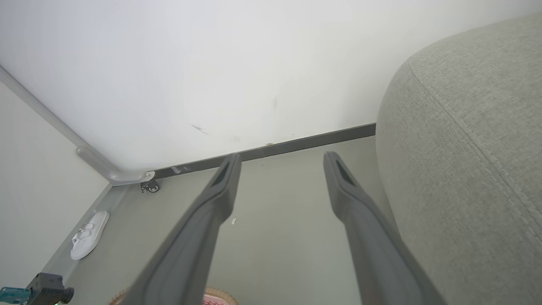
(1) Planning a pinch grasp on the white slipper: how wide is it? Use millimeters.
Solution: 69
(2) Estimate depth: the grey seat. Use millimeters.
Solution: 172
